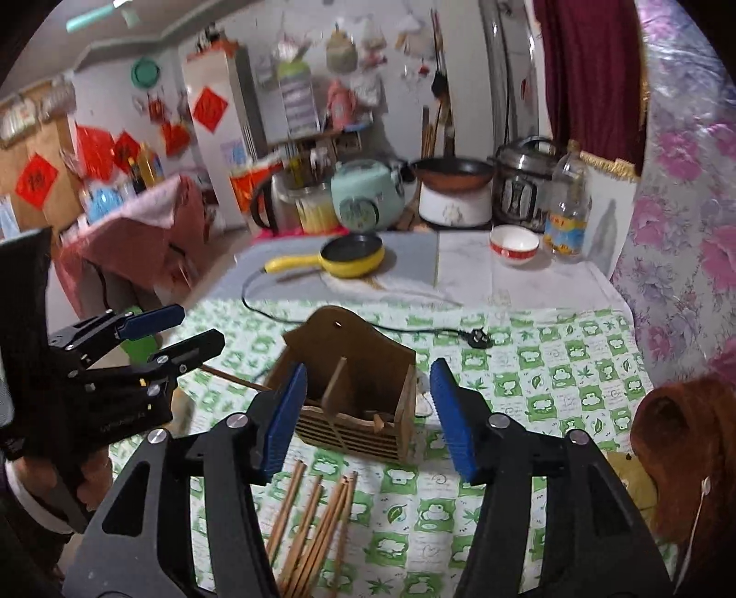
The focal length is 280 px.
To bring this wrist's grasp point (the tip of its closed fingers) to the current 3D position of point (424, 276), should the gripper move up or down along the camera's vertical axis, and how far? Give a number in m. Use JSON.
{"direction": "up", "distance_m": 0.076}

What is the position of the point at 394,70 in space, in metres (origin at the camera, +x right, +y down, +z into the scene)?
(0.196, -1.706, 1.657)

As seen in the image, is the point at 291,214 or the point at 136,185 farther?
the point at 136,185

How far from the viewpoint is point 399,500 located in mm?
260

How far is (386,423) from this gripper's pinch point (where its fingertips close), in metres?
0.133

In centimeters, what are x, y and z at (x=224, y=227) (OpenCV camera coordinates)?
(-141.2, -65.3, 245.8)

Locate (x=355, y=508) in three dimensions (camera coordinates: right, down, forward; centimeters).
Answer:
(-1.5, 24.8, 25.9)

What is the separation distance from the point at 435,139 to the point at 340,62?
97.3 cm

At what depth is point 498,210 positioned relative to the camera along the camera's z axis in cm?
73.9

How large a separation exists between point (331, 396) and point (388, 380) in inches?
2.42

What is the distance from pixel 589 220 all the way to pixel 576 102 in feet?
1.208

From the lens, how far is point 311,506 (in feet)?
0.861

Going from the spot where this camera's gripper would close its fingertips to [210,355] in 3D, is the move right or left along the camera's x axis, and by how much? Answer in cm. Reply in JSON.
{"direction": "left", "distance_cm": 10.0}

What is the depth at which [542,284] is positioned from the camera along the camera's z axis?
0.518m

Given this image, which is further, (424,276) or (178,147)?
(178,147)

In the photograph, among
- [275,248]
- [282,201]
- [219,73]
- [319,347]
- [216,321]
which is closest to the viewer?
[319,347]

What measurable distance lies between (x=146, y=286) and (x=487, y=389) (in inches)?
68.01

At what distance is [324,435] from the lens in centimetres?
29.3

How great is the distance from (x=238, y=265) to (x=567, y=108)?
44.88 inches

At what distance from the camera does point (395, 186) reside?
0.762 meters

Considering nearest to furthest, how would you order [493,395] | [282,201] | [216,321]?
[493,395], [216,321], [282,201]

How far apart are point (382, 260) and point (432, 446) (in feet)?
1.518

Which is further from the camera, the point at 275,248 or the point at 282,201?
the point at 282,201

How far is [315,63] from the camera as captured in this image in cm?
166.0

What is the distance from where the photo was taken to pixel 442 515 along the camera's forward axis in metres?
0.236

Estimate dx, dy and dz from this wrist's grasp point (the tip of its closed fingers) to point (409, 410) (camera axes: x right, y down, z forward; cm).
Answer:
(3.7, 7.3, 12.1)

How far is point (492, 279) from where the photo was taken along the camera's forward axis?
56.0cm
